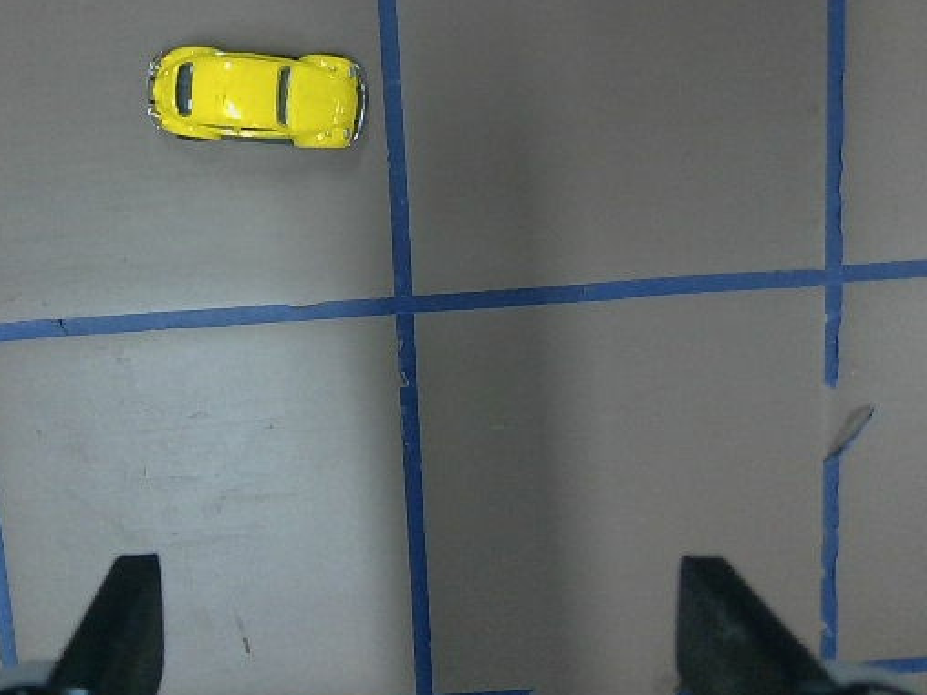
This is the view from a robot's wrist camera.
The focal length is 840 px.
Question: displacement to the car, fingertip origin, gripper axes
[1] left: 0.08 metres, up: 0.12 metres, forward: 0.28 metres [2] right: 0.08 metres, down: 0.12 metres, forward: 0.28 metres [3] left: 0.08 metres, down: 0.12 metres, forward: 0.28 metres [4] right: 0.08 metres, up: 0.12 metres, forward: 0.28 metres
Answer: 1

